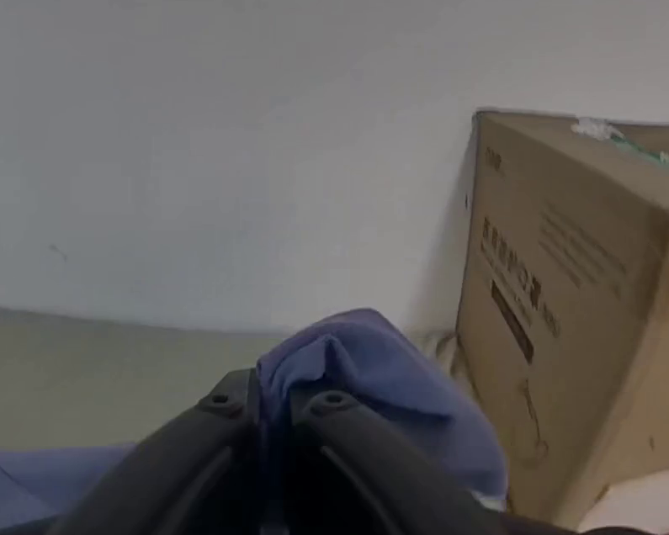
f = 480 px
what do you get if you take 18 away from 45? twenty-seven
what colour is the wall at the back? the wall is a greyish white.
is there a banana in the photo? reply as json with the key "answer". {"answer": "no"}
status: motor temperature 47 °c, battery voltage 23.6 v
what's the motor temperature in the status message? the motor temperature is 47 °c.
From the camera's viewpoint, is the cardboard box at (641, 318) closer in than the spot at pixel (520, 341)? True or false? true
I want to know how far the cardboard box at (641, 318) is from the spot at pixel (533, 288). 10.5 inches
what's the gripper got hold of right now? it's holding a piece of bluish-purple fabric.
